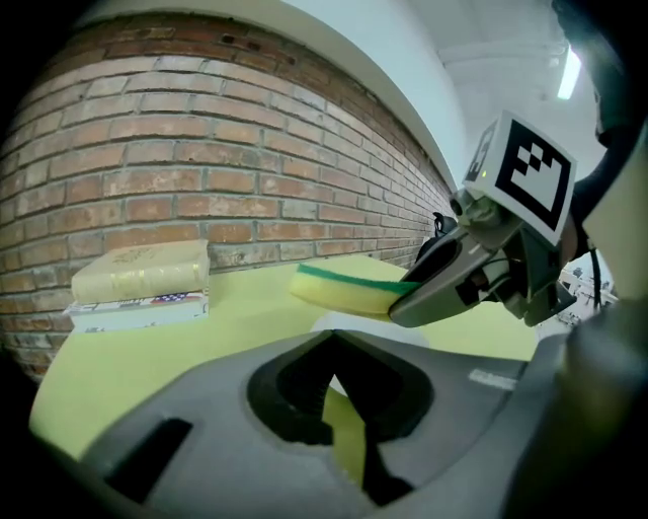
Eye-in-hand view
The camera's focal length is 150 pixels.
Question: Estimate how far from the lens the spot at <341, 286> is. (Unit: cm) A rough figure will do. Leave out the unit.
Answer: 14

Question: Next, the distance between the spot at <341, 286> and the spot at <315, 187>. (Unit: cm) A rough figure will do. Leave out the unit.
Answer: 37

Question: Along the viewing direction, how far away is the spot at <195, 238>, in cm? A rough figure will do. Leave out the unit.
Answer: 27

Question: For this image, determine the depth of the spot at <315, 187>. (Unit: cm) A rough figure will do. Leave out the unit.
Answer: 43

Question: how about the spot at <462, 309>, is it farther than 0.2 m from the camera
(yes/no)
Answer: No.

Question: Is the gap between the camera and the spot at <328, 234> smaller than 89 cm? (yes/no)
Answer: Yes.

